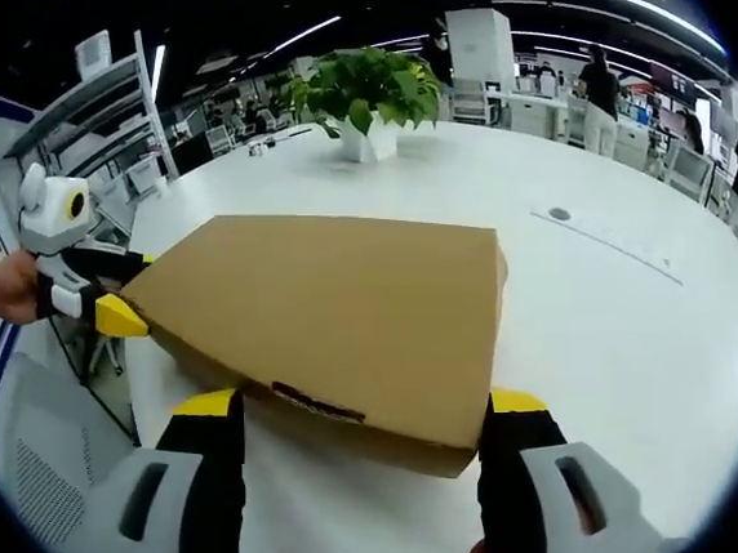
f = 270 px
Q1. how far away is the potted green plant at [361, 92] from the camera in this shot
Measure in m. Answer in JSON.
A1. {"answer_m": 0.468}

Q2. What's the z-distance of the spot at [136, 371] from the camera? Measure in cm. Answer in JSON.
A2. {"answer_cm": 23.1}

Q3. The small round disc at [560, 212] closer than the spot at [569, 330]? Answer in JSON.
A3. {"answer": false}

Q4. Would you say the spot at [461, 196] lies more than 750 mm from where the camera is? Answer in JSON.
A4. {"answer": false}

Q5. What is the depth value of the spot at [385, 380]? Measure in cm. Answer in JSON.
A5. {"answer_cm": 9.2}

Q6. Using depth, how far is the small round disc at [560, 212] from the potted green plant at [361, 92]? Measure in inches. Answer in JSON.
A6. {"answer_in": 17.3}

